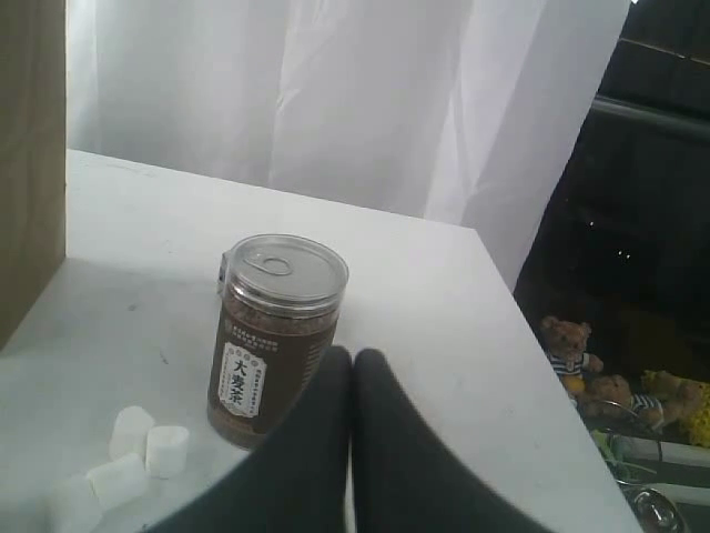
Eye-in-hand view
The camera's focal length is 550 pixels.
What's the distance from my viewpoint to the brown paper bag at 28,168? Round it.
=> 16 inches
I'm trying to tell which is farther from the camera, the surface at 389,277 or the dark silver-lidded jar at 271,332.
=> the surface at 389,277
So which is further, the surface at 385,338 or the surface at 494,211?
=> the surface at 494,211
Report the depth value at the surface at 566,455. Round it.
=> 16 inches
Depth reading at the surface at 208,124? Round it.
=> 31 inches
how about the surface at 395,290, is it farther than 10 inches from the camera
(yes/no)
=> yes
